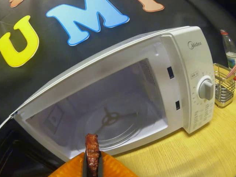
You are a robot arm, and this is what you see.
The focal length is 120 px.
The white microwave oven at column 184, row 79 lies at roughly 16.3 cm from the camera.
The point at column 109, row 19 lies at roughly 50.9 cm from the camera.
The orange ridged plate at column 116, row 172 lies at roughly 8.0 cm from the camera.
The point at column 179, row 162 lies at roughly 16.8 cm from the camera.
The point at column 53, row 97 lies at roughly 15.4 cm from the camera.
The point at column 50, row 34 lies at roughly 48.4 cm from the camera.
